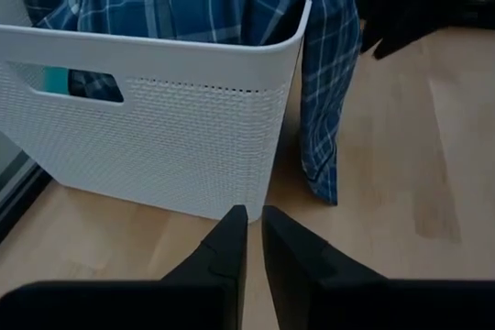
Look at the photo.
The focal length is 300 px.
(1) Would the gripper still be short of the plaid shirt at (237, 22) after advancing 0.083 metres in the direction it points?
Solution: yep
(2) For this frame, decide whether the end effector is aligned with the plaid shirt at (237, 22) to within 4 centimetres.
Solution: nope
